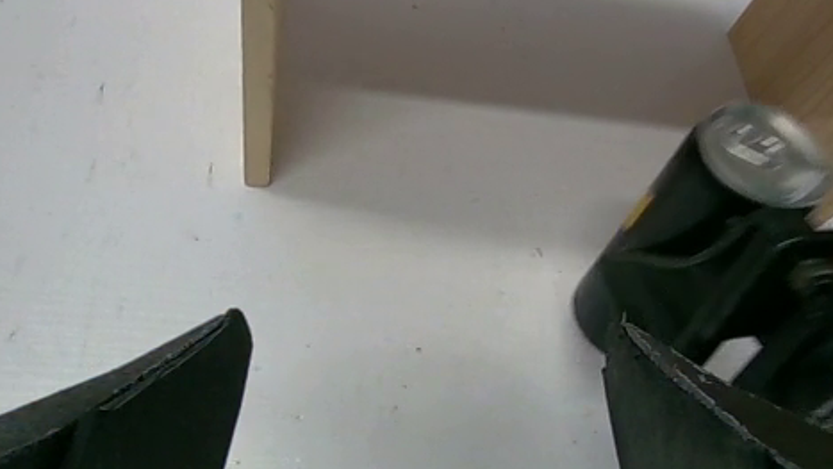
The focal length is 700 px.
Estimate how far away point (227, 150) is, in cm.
42.4
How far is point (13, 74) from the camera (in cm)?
41.4
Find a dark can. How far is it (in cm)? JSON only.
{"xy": [746, 159], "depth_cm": 27.1}
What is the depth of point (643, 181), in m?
0.494
